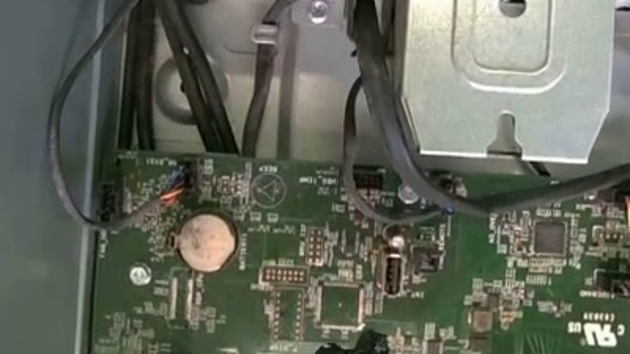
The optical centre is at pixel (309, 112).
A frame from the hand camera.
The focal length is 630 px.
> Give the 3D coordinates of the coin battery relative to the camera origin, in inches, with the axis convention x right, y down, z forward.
-1.4, 1.8, 8.6
